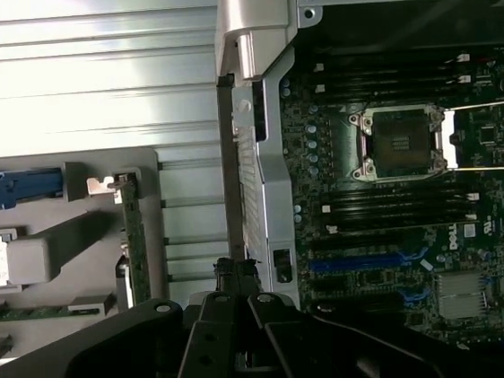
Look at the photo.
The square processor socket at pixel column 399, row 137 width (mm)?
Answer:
Somewhere near 82 mm.
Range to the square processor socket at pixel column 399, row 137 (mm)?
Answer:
Approximately 352 mm.
